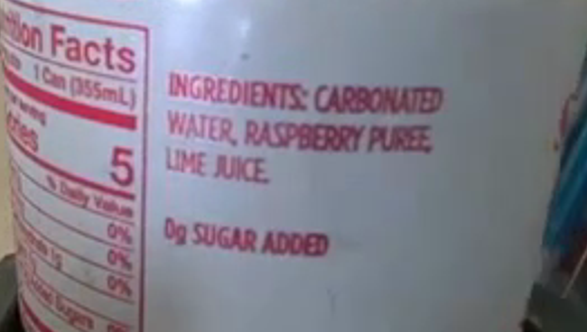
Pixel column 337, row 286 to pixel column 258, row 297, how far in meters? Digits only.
0.007
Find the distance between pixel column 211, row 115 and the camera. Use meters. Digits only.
0.062
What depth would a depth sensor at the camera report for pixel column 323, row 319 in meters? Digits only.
0.069
